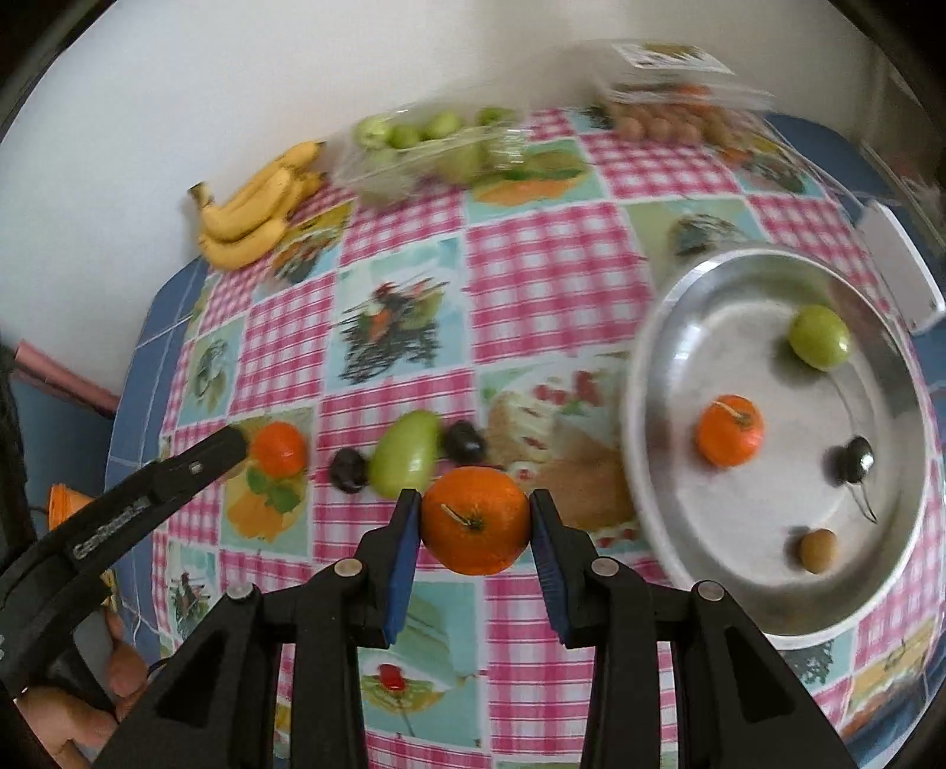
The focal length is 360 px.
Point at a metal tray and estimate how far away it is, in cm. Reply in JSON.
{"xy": [714, 338], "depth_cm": 18.5}
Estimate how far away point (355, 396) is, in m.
0.254
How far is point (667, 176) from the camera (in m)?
0.230
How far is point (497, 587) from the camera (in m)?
0.184
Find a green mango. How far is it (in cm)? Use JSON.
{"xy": [408, 449], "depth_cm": 19.3}
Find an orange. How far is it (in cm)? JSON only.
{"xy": [474, 513], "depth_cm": 10.7}
